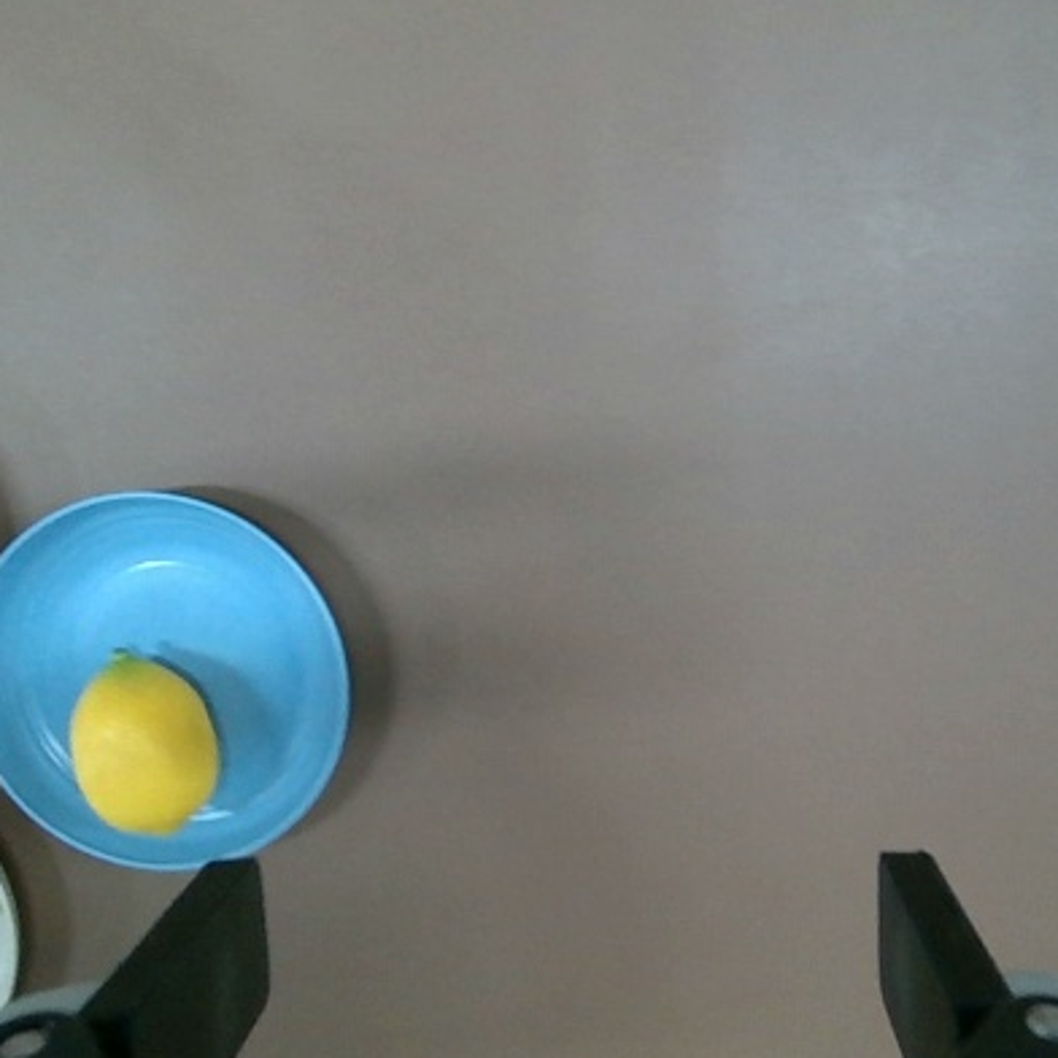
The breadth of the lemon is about 81 mm.
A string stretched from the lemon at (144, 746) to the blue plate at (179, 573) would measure 90 mm.
